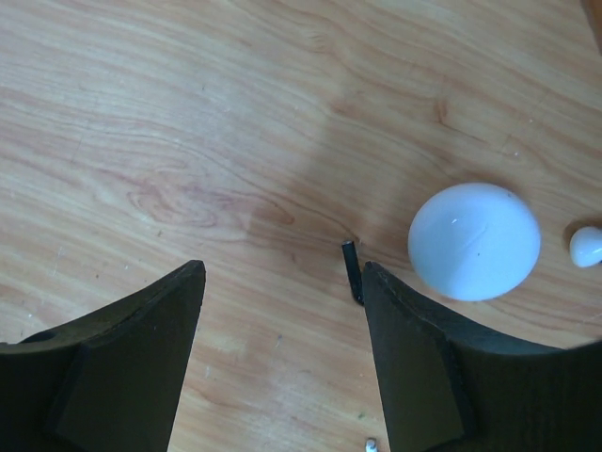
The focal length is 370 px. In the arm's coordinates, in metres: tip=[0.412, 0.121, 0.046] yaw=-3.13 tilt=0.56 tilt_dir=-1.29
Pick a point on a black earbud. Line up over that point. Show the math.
Black earbud: pixel (352, 271)
Spot straight below the gripper: (294, 246)
Offset right in the picture ≈ 0.028 m
Offset up in the picture ≈ -0.009 m
Picture right, in the arm's axes = (cos(yaw), sin(yaw)) = (cos(-3.13), sin(-3.13)) = (-1.000, -0.012)
Picture up, in the arm's axes = (-sin(yaw), cos(yaw)) = (0.012, -1.000)
Move = offset right × picture right + offset up × picture up = 0.028 × (-1.000, -0.012) + (-0.009) × (0.012, -1.000) = (-0.028, 0.009) m
New position = tip + move = (0.412, 0.121) + (-0.028, 0.009) = (0.384, 0.130) m
Length of the move = √((-0.028)² + 0.009²) = 0.029 m
Lined up already (within 0.02 m)? 0.029 ≥ 0.02, so no
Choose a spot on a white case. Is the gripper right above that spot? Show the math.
White case: pixel (475, 241)
Spot straight below the gripper: (294, 246)
Offset right in the picture ≈ 0.073 m
Offset up in the picture ≈ 0.016 m
Picture right, in the arm's axes = (cos(yaw), sin(yaw)) = (cos(-3.13), sin(-3.13)) = (-1.000, -0.012)
Picture up, in the arm's axes = (-sin(yaw), cos(yaw)) = (0.012, -1.000)
Move = offset right × picture right + offset up × picture up = 0.073 × (-1.000, -0.012) + 0.016 × (0.012, -1.000) = (-0.073, -0.017) m
New position = tip + move = (0.412, 0.121) + (-0.073, -0.017) = (0.339, 0.104) m
Length of the move = √((-0.073)² + (-0.017)²) = 0.075 m
Lined up (within 0.02 m)? 0.075 ≥ 0.02, so no
